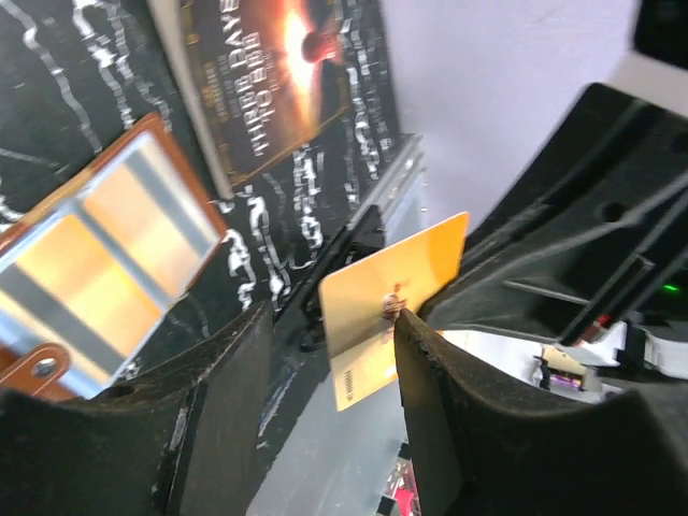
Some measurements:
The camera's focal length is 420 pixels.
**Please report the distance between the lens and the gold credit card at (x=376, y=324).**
0.145m

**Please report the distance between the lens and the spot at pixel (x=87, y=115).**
0.227m

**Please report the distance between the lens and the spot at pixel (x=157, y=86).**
0.262m

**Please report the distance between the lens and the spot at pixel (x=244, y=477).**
0.107m

